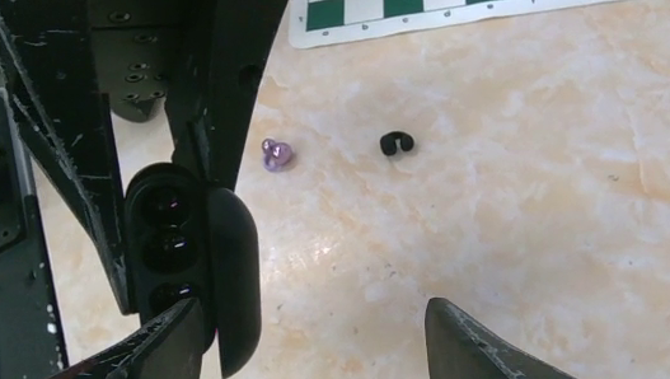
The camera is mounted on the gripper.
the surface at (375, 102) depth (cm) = 48.0
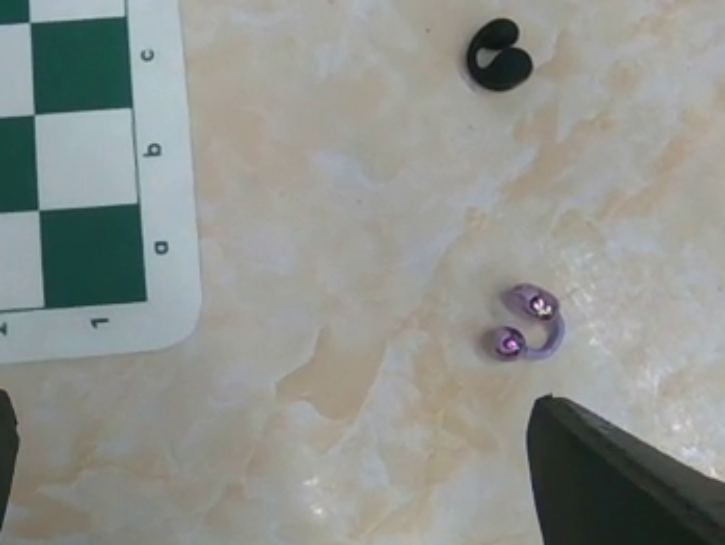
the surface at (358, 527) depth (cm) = 31.5
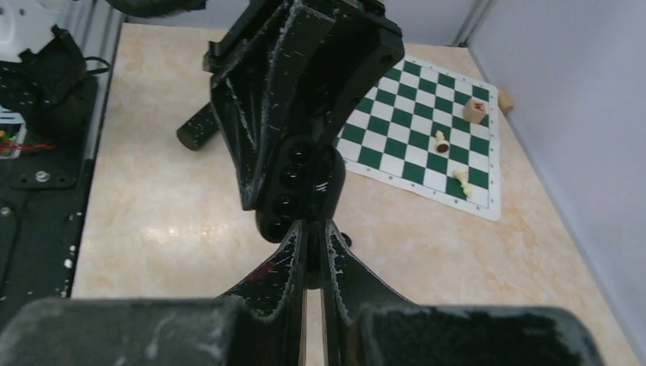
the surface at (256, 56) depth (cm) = 20.0
